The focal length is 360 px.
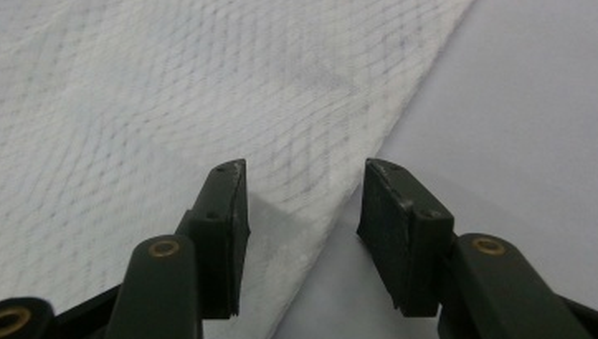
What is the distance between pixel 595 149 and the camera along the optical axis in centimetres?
11.3

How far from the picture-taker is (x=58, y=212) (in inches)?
5.24

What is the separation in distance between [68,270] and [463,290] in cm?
11.2

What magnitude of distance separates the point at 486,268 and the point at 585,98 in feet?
0.30

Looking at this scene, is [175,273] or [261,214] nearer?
[175,273]

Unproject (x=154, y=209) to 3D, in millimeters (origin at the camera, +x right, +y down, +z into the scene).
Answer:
(-47, 13, 115)

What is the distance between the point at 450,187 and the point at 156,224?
9.3cm

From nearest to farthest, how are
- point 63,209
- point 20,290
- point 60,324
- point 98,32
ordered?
point 60,324
point 20,290
point 63,209
point 98,32

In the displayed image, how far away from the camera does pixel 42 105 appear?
15.5cm

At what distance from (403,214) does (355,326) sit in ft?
0.15

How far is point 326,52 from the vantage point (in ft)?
0.46

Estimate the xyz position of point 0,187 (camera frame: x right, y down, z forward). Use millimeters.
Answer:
(-122, 7, 141)

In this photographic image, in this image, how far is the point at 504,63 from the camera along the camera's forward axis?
128mm

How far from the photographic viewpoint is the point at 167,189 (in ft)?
0.38

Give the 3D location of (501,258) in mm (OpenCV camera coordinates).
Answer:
(38, 17, 67)

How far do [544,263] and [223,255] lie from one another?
9.0 cm

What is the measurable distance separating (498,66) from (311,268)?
0.10 m

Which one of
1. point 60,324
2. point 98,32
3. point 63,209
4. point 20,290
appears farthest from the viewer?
point 98,32

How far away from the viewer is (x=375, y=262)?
10.4cm

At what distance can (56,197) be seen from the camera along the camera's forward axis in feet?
0.45

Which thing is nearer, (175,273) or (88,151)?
(175,273)

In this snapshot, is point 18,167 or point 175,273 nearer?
point 175,273

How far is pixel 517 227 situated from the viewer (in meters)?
0.11
